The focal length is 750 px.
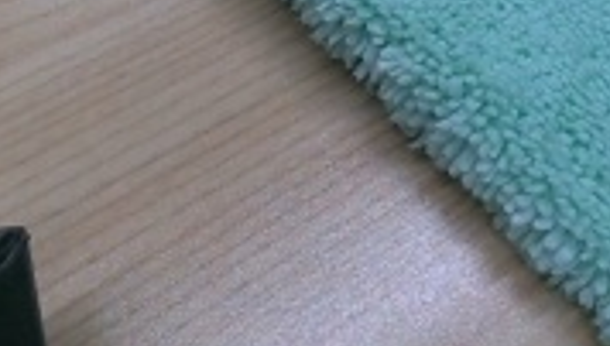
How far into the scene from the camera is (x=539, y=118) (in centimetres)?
9.7

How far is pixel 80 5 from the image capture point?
0.420ft

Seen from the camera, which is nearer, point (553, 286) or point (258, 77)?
point (553, 286)

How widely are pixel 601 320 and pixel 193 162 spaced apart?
0.201ft

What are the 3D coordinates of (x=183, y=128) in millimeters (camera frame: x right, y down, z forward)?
(-18, -6, 115)

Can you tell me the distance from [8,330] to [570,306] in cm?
6.6

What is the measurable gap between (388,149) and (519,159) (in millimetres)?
22

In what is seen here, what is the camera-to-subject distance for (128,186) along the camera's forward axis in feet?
0.363

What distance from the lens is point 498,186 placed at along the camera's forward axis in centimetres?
9.5

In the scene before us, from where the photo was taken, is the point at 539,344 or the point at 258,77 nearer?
the point at 539,344

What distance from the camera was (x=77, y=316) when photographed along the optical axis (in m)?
0.101

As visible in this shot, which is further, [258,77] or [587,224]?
[258,77]

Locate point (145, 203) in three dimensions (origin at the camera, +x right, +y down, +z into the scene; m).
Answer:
(-0.023, 0.005, 0.109)

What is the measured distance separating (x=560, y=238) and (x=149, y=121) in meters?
0.063

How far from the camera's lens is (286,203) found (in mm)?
108

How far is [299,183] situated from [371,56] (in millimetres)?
21

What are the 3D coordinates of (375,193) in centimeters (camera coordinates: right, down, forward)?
(1.0, 0.3, 10.8)

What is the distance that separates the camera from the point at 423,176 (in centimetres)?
10.7

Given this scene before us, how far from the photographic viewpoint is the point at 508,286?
0.325 ft

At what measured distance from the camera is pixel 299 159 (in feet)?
0.366

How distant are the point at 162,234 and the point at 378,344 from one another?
0.034 meters
